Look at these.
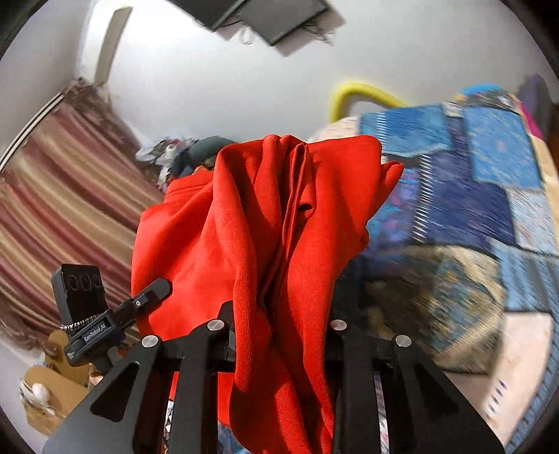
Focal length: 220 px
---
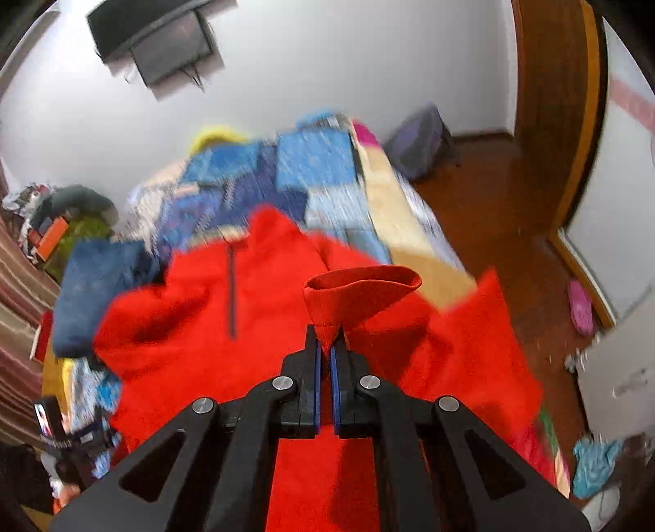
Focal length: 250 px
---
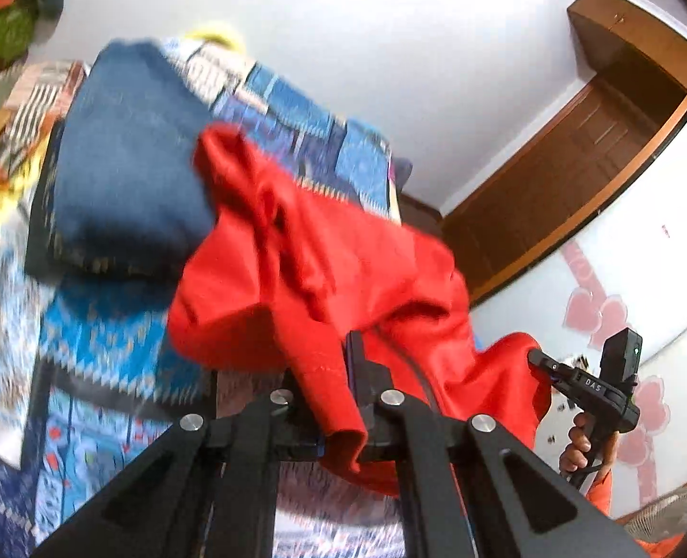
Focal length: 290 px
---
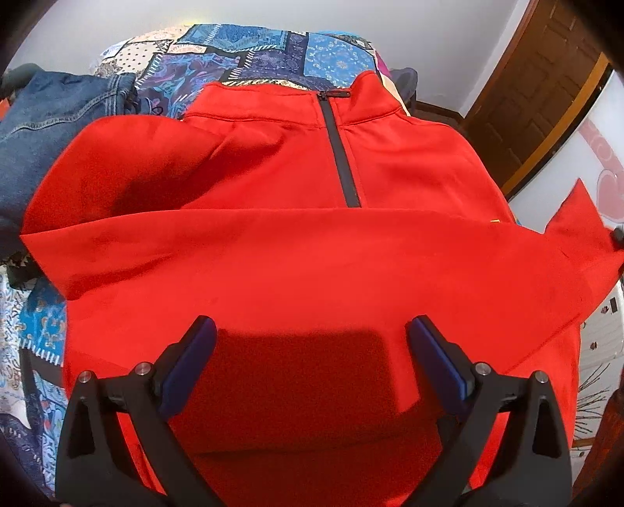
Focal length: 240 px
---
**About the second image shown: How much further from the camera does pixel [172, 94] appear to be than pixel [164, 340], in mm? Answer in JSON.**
{"estimate_mm": 590}

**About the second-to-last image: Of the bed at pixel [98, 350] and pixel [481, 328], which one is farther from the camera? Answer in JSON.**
{"estimate": "pixel [481, 328]"}

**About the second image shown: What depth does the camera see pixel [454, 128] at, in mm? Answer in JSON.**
{"estimate_mm": 1365}

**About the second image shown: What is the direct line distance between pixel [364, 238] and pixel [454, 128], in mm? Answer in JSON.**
{"estimate_mm": 1621}

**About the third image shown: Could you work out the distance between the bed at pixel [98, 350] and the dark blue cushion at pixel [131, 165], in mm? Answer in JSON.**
{"estimate_mm": 191}

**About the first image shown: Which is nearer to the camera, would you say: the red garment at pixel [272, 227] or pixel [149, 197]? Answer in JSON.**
{"estimate": "red garment at pixel [272, 227]"}

